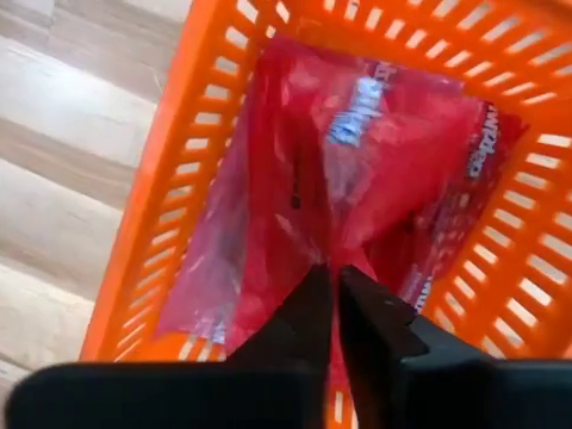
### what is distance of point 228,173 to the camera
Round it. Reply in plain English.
The camera is separated from point 228,173 by 0.14 meters.

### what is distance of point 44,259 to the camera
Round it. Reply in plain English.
The camera is separated from point 44,259 by 0.16 meters.

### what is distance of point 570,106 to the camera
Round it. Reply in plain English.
The camera is separated from point 570,106 by 0.11 meters.

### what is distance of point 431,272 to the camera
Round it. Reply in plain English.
The camera is separated from point 431,272 by 0.13 meters.

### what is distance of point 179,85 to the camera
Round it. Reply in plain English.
The camera is separated from point 179,85 by 0.09 meters.

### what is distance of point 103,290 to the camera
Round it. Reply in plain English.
The camera is separated from point 103,290 by 0.11 meters.

